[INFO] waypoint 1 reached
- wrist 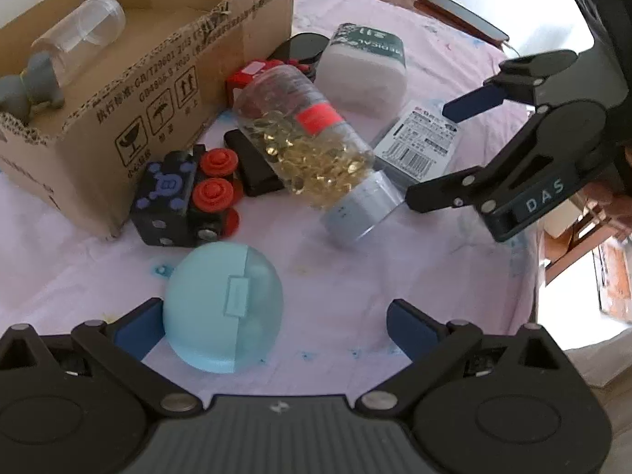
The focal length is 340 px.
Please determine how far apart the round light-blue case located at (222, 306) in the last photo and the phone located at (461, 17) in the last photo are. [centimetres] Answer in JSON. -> {"result_cm": 52.7}
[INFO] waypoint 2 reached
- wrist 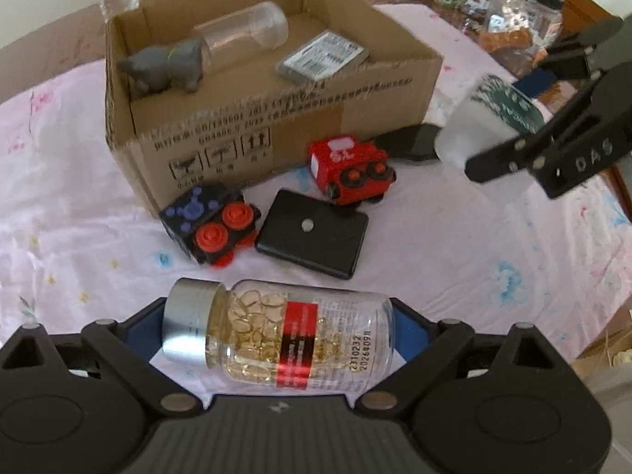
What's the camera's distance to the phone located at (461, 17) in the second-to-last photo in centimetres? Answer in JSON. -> {"result_cm": 39.4}
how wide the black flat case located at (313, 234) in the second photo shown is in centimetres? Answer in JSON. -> {"result_cm": 6.7}
